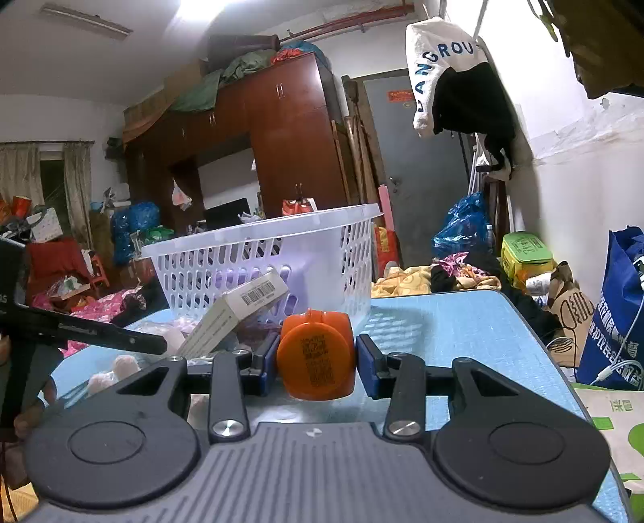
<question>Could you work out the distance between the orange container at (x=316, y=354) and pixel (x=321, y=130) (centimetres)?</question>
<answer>around 253.8 cm</answer>
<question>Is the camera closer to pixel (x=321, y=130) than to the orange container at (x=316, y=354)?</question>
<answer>no</answer>
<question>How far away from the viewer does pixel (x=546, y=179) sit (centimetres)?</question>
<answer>around 83.1 cm</answer>
